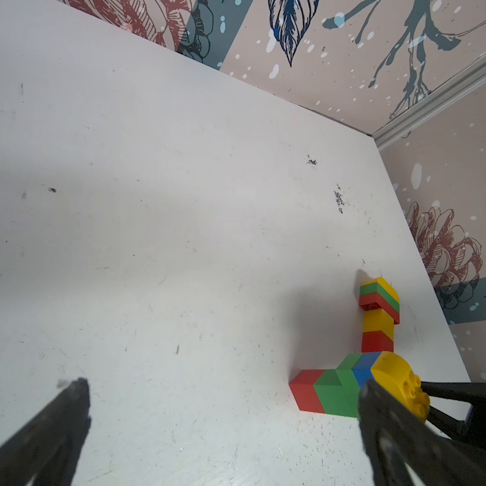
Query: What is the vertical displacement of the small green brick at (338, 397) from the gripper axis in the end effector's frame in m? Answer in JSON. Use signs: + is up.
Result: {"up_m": -0.176}
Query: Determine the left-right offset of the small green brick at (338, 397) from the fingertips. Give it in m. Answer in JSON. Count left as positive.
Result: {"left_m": -0.120}
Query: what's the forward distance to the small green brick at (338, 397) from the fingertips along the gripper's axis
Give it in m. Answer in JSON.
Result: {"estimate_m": 0.118}
